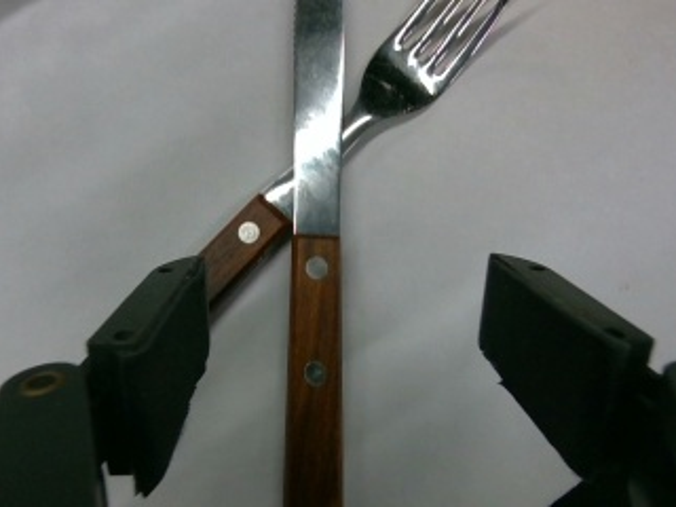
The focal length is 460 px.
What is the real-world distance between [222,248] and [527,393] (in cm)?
8.3

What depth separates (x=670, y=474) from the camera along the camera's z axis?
54 millimetres

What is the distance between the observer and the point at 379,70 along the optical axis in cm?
14.3

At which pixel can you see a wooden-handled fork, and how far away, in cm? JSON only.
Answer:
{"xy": [410, 64], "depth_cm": 14.4}

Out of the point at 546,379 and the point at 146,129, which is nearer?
the point at 546,379

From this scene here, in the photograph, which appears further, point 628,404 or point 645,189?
point 645,189

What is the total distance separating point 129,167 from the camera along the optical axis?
135 mm

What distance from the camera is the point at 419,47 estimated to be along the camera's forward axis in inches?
5.74

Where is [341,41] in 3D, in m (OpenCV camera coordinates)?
(0.001, -0.065, 0.141)

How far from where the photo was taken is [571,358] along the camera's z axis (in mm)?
72

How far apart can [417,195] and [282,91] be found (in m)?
0.053

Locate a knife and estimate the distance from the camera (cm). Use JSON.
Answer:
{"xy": [315, 317], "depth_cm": 12.4}

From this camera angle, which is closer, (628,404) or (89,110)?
(628,404)

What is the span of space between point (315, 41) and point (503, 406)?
121mm

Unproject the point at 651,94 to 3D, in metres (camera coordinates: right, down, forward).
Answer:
(0.098, -0.050, 0.149)

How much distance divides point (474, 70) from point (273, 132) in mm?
66

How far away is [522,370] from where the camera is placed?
85 mm

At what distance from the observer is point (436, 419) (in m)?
0.131

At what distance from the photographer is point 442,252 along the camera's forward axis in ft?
0.453
